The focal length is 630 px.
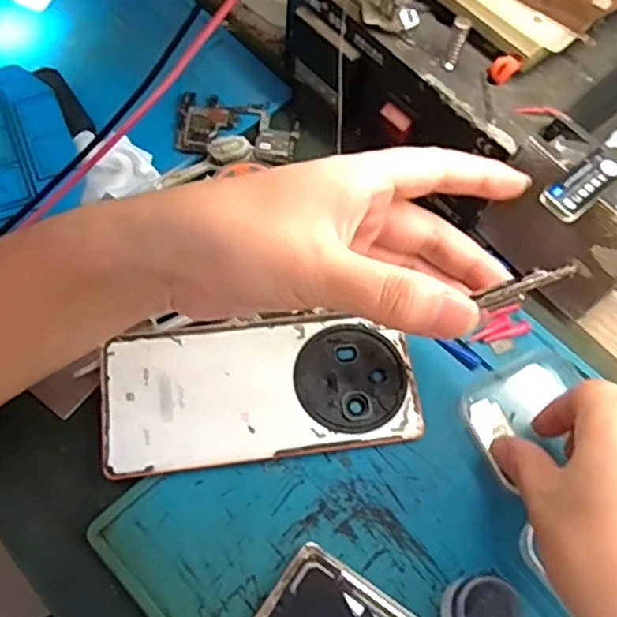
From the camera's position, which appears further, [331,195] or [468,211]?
[468,211]

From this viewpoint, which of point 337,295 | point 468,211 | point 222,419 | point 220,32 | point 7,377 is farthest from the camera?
point 220,32

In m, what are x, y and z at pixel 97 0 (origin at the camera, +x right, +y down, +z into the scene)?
(-0.150, -0.219, 0.454)

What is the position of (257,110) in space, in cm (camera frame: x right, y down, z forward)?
(-3.3, -12.8, 40.9)

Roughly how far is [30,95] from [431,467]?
31.5 centimetres

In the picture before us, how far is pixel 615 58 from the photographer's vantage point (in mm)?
332

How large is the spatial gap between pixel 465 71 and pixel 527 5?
0.144 feet

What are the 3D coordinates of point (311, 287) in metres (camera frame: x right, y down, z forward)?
(0.001, -0.007, 0.225)

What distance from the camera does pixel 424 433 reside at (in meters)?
0.33

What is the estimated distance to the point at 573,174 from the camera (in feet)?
0.96

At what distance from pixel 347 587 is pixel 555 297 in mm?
189

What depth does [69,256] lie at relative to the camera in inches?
9.13

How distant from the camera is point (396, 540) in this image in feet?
1.00

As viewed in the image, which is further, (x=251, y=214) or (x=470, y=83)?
(x=470, y=83)

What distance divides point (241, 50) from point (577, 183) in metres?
0.27

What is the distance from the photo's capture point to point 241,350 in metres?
0.34

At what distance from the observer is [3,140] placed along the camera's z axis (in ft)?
1.21

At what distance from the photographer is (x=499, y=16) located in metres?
0.32

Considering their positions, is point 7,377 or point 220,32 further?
point 220,32

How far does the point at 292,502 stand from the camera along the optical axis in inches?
12.14

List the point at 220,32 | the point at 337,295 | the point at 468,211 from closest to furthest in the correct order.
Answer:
1. the point at 337,295
2. the point at 468,211
3. the point at 220,32

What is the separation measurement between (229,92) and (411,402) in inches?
9.70

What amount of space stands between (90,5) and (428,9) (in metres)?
0.25
